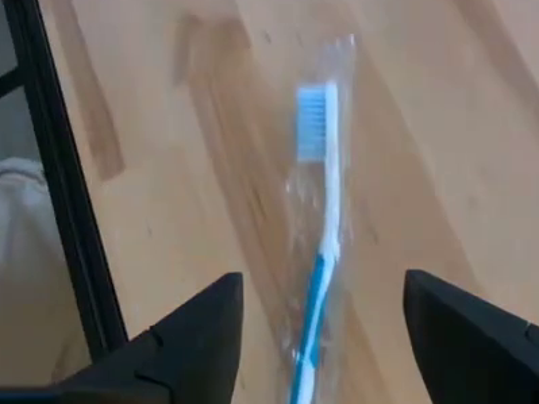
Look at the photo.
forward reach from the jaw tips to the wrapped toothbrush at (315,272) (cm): 4.9
